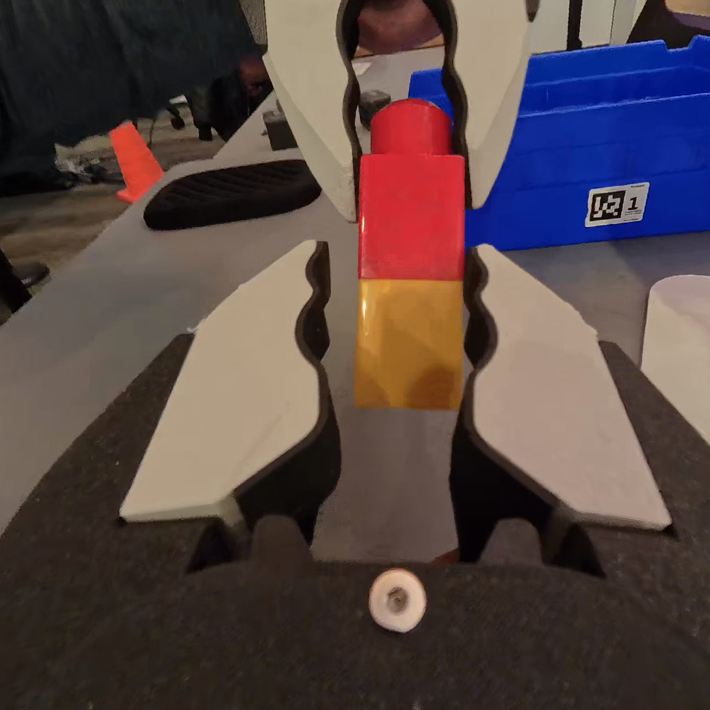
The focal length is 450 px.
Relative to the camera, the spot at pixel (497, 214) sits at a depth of 30.4 cm.
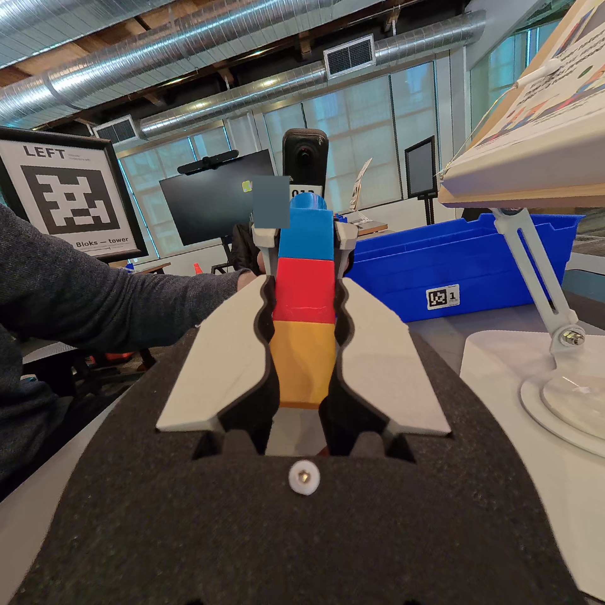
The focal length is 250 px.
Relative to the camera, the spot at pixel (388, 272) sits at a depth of 32.9 cm.
